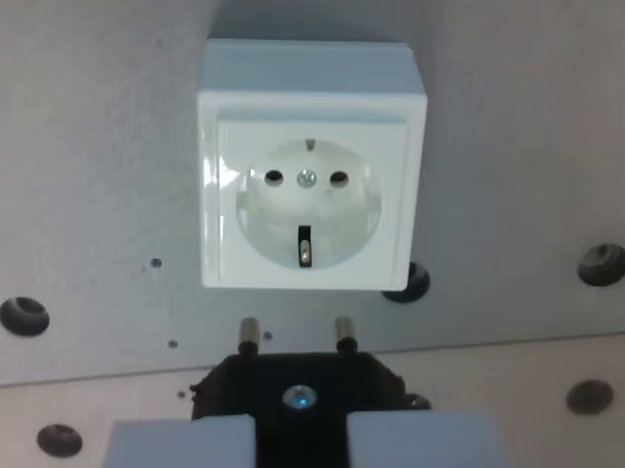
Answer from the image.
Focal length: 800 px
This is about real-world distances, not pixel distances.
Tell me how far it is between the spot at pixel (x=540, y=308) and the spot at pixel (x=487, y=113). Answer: 80 mm.
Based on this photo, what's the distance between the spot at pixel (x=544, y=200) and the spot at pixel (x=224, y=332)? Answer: 123 mm.
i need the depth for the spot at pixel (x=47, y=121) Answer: 257 mm.
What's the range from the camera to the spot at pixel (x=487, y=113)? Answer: 262 mm.
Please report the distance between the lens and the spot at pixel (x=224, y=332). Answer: 298 mm.
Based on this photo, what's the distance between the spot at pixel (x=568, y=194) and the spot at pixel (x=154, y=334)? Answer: 155 mm.
